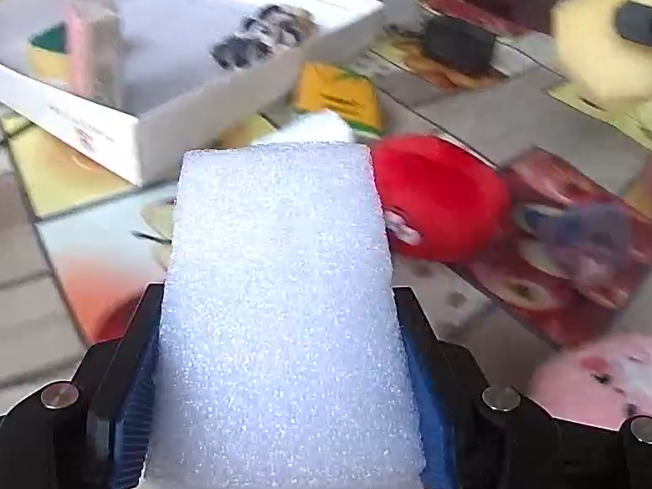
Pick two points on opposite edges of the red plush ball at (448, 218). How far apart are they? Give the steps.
Real size ~ 6.3 cm
Edge pixels: (434, 134), (456, 266)
Apparent size = sqrt((456 - 434)**2 + (266 - 134)**2) = 134 px
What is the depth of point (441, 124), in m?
0.359
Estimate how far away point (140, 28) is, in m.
0.441
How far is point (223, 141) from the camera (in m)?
0.308
